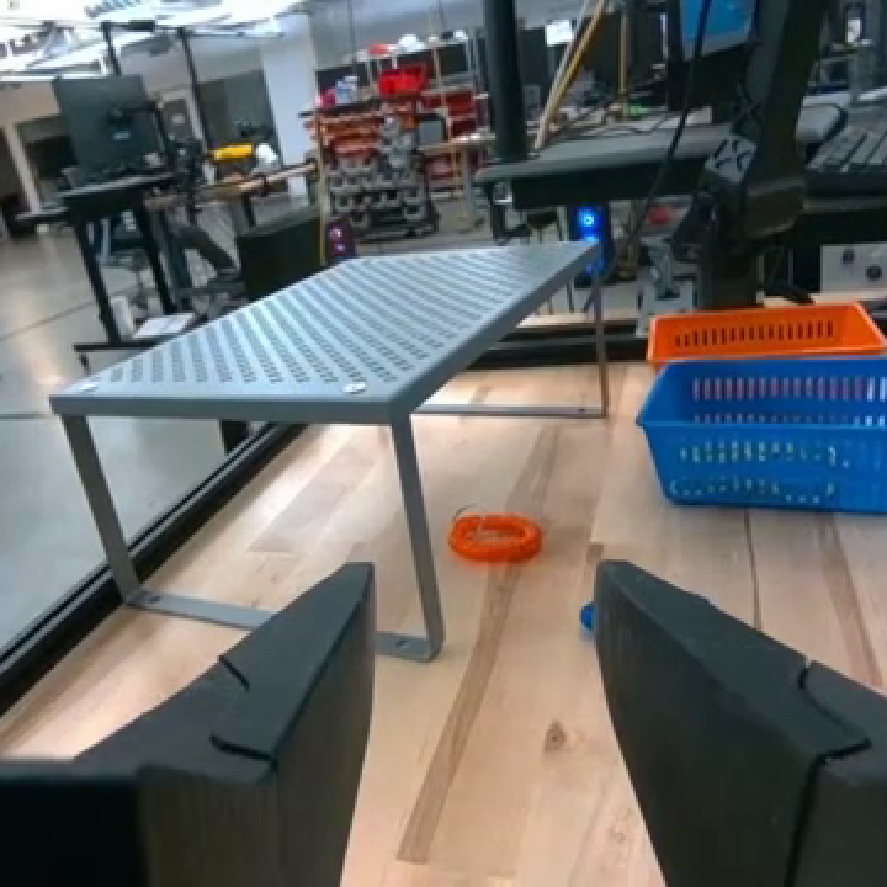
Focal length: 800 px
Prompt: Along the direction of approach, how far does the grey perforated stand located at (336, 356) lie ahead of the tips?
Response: In the gripper's forward direction, the gap from the tips to the grey perforated stand measures 12.0 inches.

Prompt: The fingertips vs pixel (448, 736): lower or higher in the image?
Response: In the image, the fingertips appear higher than pixel (448, 736).

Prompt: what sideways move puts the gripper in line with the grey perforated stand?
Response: I need to move sideways to line up with the grey perforated stand, and the move is 2.1 inches left.

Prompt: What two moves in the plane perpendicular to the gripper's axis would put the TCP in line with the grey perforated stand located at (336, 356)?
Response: In the gripper frame, pointing the fingers straight at the grey perforated stand located at (336, 356) calls for a shift of 2.1 inches left and 1.5 inches down.

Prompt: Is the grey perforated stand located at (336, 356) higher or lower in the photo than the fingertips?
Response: In the photo, the grey perforated stand located at (336, 356) appears higher than the fingertips.

